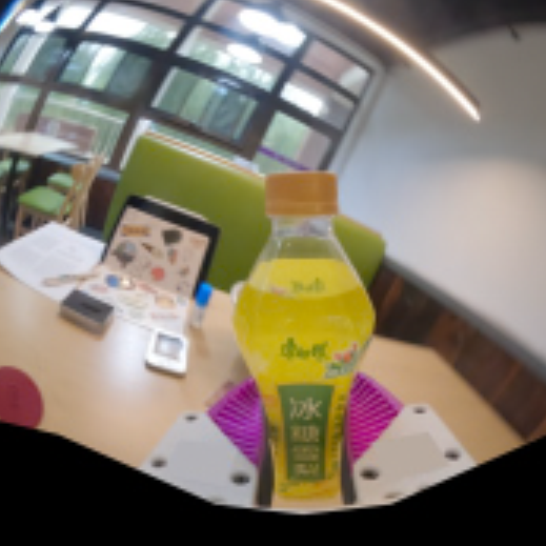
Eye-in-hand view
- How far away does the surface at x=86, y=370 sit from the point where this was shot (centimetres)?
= 27.3
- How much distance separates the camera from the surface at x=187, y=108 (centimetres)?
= 236.2
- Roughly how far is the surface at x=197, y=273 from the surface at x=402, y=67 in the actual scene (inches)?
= 117.6
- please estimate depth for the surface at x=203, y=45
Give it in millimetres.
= 2052
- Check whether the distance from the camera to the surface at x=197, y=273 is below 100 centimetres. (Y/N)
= Y.
